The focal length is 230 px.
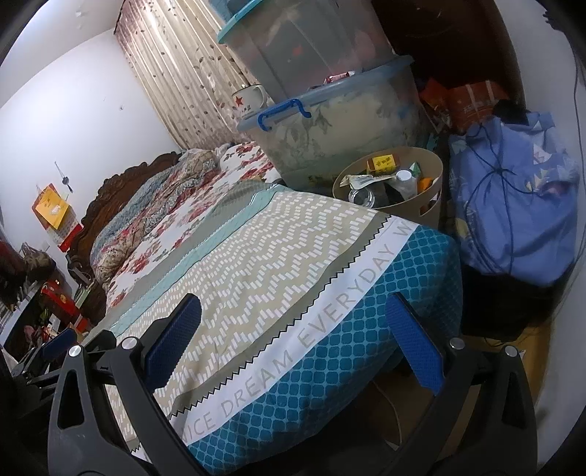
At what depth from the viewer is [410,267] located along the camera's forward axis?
0.205 metres

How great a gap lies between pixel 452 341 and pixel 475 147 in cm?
69.3

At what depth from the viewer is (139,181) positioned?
195.2cm

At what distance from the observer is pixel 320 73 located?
43.3 centimetres

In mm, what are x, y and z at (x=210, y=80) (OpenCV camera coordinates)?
(-614, -1156, 1305)

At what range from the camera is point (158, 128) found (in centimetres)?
205.3

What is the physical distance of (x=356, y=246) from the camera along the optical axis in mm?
265

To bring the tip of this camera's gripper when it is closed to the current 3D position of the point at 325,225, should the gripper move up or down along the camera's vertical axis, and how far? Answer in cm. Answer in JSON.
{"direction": "up", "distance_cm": 5.1}

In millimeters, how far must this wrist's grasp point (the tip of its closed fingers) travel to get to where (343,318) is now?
95

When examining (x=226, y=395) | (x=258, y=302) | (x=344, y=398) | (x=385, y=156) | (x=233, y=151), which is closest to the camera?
(x=344, y=398)

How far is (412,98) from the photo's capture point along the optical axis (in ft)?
1.825

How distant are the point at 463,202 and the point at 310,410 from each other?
0.522 meters

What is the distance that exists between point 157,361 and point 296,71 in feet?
2.001

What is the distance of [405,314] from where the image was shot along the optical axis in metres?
0.088

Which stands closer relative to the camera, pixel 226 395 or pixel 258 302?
pixel 226 395

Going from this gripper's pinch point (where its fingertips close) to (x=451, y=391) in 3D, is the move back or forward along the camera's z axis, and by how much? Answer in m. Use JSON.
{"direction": "back", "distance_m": 0.089}

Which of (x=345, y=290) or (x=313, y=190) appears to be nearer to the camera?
(x=345, y=290)

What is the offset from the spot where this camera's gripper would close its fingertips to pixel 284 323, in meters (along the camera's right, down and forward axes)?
(-0.010, 0.056, 0.096)

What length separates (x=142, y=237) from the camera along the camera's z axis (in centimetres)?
129.9

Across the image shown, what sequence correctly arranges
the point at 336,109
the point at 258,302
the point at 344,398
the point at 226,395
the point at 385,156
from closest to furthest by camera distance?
the point at 344,398 < the point at 226,395 < the point at 258,302 < the point at 385,156 < the point at 336,109

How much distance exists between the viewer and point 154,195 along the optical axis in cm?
176.3

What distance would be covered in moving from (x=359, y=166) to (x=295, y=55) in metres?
0.323

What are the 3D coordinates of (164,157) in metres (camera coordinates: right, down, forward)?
(-1.460, -0.892, 2.158)

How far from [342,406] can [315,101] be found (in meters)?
0.504

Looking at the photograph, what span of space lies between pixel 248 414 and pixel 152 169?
2.577m

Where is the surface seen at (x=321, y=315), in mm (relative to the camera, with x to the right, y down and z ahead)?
(28, 78, 211)

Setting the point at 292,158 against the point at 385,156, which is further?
the point at 292,158
